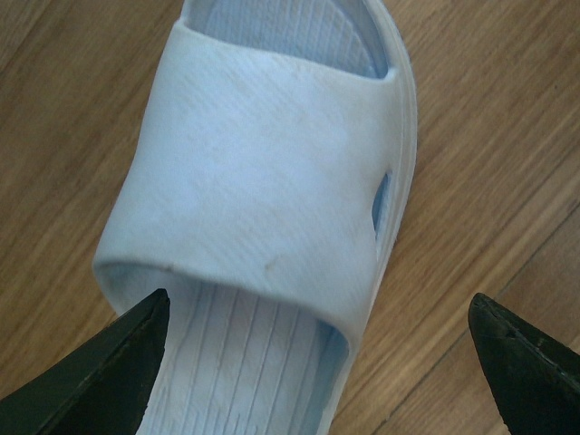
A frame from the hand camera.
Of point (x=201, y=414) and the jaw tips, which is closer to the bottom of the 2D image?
point (x=201, y=414)

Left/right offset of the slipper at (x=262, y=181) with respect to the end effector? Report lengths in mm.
left: 15 millimetres

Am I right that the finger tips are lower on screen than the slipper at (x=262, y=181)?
yes

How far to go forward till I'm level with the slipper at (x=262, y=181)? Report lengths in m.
0.011 metres

